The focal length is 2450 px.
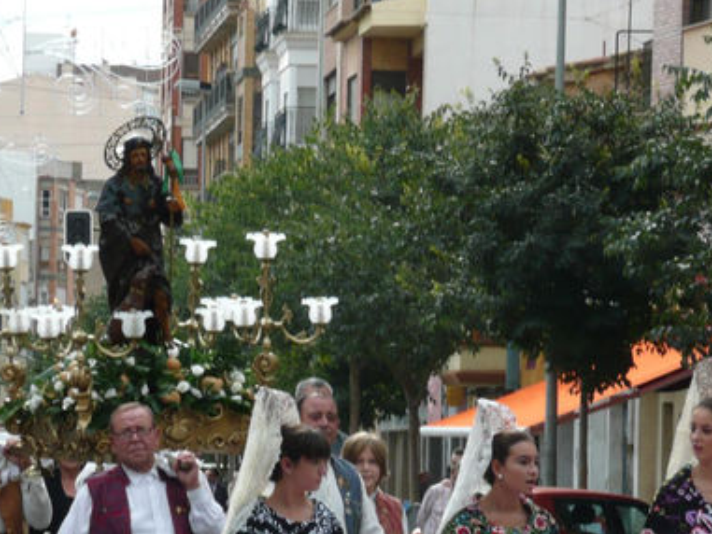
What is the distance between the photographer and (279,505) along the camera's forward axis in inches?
383

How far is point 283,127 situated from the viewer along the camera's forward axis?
233 ft

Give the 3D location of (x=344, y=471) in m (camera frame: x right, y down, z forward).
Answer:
(-0.05, 0.91, 10.95)

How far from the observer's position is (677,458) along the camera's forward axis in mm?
10525

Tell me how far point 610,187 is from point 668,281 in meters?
6.09

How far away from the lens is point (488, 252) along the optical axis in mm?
31884

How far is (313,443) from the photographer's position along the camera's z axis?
962cm

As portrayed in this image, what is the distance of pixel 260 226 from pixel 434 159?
18.6 m

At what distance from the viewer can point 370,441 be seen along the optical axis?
12655mm

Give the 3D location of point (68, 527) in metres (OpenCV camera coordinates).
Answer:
(-1.18, 1.07, 9.99)

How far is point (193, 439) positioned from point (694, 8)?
2212cm

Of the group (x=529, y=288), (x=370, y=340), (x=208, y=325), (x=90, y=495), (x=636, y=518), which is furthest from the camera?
(x=370, y=340)

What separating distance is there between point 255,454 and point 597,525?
1419cm

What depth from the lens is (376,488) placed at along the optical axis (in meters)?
12.6

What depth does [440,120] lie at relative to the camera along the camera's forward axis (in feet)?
162

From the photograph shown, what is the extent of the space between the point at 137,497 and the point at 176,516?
0.59 ft

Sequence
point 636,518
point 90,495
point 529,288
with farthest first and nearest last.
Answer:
point 529,288, point 636,518, point 90,495

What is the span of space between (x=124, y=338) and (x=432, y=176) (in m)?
17.7

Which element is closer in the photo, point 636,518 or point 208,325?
point 208,325

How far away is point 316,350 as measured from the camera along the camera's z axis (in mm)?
48217

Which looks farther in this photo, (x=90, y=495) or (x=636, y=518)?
(x=636, y=518)

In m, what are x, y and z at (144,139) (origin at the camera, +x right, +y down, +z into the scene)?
(-1.39, -0.84, 16.15)

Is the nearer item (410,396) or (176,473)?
(176,473)
